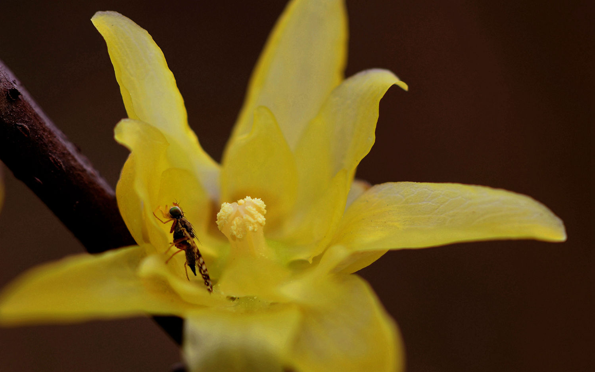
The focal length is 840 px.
(1) How far away from the viewer does the veined petal @ (439, 218) sit? Answer in cm.
Solution: 4.2
(2) Give me the direct distance from the fly on flower @ (185, 243) to the flower center @ (244, 226). Answer in cm.
Solution: 0.4
